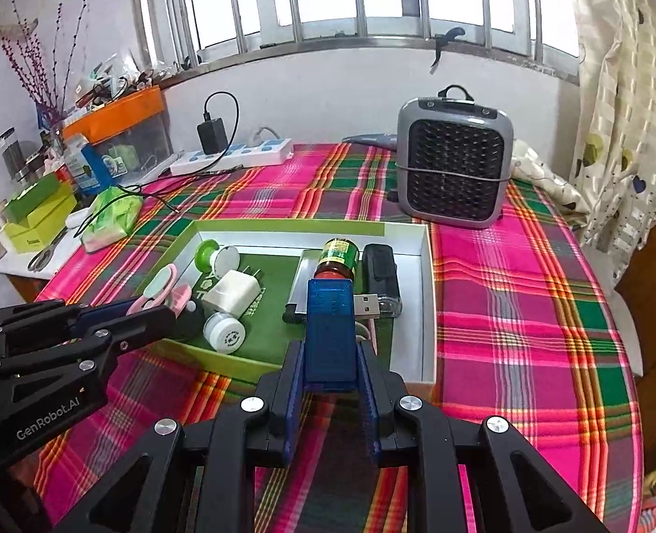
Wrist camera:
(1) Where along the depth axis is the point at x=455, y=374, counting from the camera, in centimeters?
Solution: Depth: 16.8cm.
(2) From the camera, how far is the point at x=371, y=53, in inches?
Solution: The depth is 18.9in.
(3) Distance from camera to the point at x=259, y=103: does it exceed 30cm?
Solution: Yes
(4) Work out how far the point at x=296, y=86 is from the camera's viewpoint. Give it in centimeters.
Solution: Its depth is about 55.1cm.
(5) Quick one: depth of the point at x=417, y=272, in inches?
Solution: Roughly 9.5in from the viewpoint.
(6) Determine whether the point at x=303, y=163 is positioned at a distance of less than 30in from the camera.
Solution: Yes
